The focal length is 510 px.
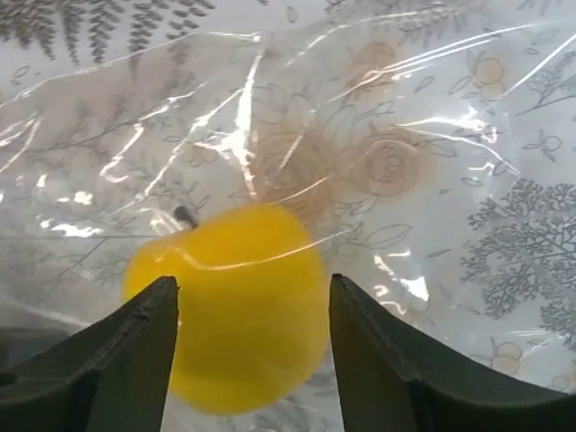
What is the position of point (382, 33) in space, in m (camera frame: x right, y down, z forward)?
(0.037, -0.073, 0.205)

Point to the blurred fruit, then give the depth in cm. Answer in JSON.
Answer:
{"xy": [232, 335], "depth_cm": 17.2}

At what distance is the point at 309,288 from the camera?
178mm

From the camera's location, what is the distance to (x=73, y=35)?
8.99 inches

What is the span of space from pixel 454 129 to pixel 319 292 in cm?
8.6

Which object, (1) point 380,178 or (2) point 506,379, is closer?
(2) point 506,379

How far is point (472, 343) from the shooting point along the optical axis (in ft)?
0.722

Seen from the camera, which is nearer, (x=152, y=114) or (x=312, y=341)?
(x=312, y=341)

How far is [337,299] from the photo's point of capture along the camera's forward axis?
0.134m

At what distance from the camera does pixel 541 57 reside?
0.196 metres

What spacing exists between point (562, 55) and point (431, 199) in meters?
0.071

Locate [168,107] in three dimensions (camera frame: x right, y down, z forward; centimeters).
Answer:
(-5.4, -4.9, 22.6)

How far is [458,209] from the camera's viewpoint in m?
0.212

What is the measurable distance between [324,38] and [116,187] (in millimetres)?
117

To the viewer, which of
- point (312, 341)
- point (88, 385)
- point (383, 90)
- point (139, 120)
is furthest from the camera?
point (139, 120)

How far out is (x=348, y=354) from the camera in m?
0.118

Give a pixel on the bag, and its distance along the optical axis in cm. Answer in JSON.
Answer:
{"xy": [426, 139], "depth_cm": 20.9}

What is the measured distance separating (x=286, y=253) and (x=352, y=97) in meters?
0.076

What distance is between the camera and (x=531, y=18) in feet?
0.639
